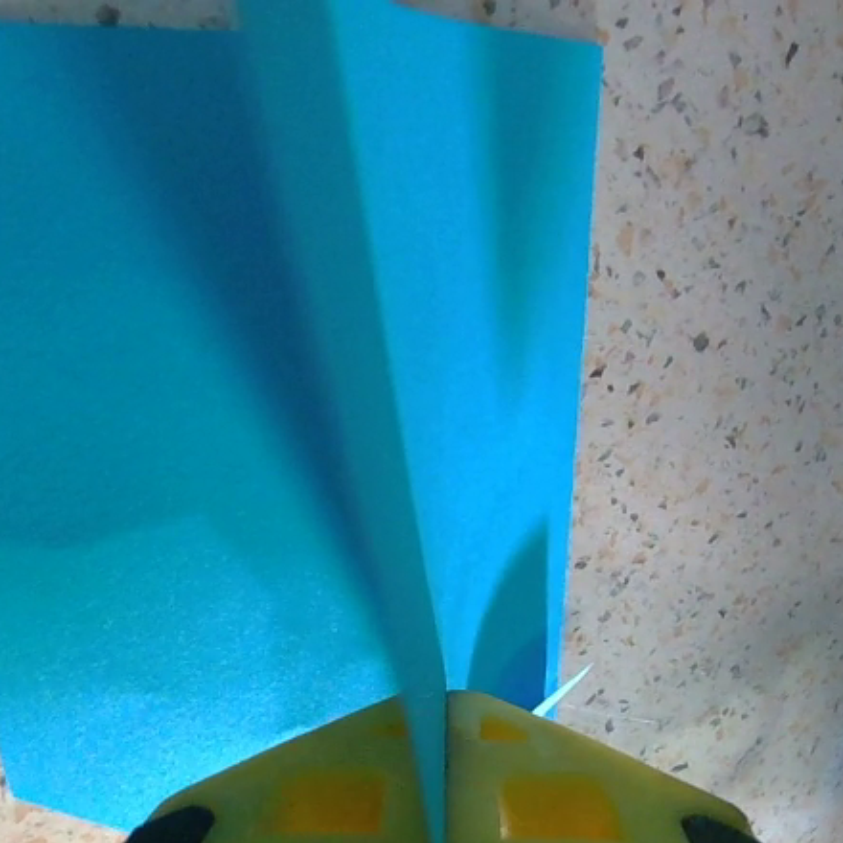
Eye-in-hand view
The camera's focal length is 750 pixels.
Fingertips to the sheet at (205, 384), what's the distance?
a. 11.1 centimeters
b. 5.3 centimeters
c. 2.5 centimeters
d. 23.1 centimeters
b
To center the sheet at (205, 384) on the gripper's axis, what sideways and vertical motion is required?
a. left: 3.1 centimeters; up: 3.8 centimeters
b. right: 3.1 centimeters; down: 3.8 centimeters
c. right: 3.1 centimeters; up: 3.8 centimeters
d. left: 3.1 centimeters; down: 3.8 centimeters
a
